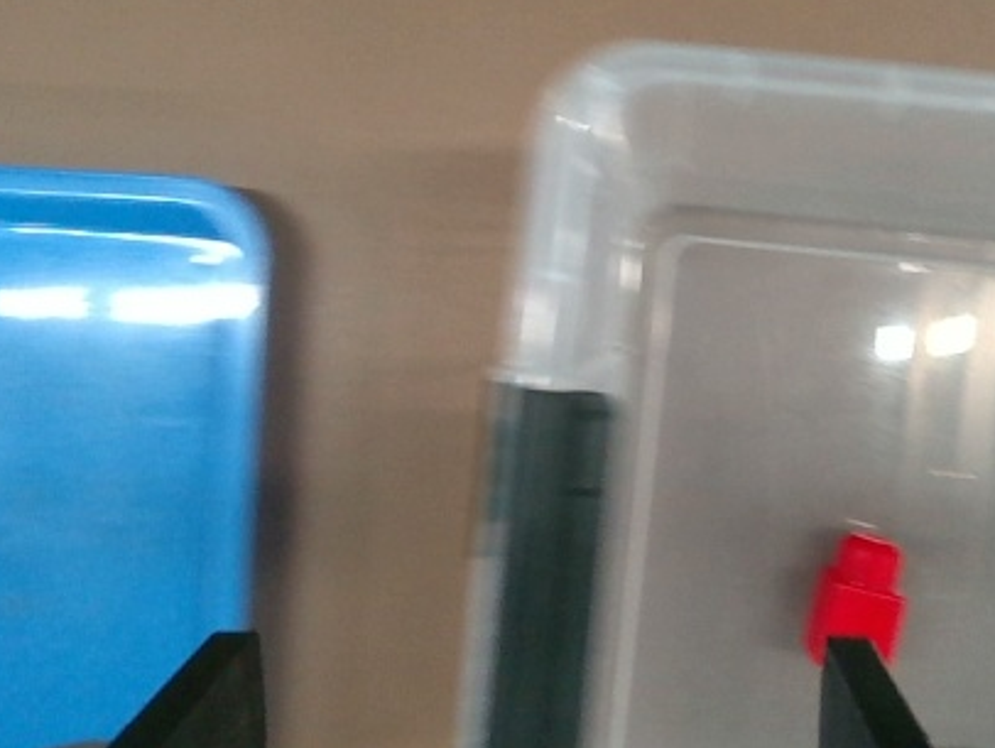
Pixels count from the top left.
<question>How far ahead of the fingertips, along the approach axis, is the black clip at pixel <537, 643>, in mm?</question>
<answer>108 millimetres</answer>
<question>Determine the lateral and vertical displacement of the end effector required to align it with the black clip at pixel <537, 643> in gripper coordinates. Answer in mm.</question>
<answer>left 8 millimetres; down 38 millimetres</answer>
